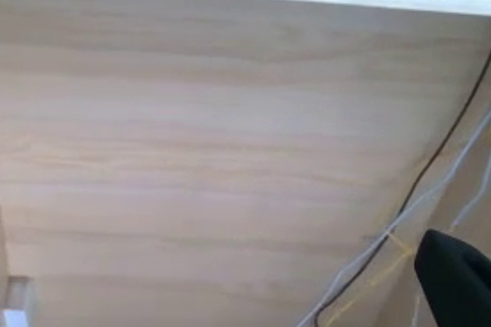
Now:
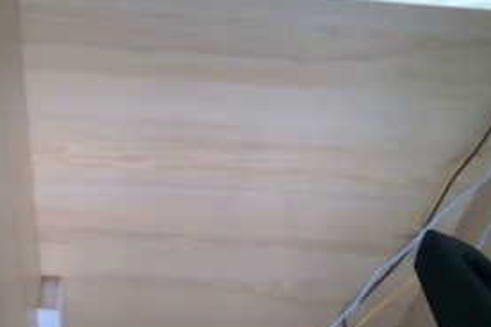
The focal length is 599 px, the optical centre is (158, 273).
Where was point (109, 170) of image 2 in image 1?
[72, 170]
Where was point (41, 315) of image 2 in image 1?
[9, 316]
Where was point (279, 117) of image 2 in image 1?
[240, 116]
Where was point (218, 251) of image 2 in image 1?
[186, 251]
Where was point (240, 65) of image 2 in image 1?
[197, 64]
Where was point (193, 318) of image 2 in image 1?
[164, 319]
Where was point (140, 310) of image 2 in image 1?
[110, 310]
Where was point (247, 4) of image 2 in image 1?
[202, 3]
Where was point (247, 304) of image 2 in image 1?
[217, 305]
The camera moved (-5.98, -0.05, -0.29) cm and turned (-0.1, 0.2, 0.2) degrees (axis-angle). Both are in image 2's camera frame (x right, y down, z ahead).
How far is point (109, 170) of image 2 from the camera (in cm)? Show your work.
In image 1: (72, 170)
Lens distortion: small
Corrected for the turn = (72, 170) rotated by (0.1, -0.2, -0.2) degrees = (69, 169)
Parallax in x = 69 - 109 = -40 px
Pixels from centre = 69 - 158 = -89 px
Depth = (focal length · move right - pixels from centre · move ahead) / parallax = (599 · (-5.98) - (-89) · (-0.29)) / (-40) = (-3582.02 - 25.81) / (-40) = -3607.83 / (-40) = 90.2 cm
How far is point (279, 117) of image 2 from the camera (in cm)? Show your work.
In image 1: (240, 116)
Lens distortion: small
Corrected for the turn = (240, 116) rotated by (0.1, -0.2, -0.2) degrees = (237, 115)
Parallax in x = 237 - 279 = -42 px
Pixels from centre = 237 - 158 = 79 px
Depth = (focal length · move right - pixels from centre · move ahead) / parallax = (599 · (-5.98) - 79 · (-0.29)) / (-42) = (-3582.02 - (-22.91)) / (-42) = -3559.11 / (-42) = 84.7 cm
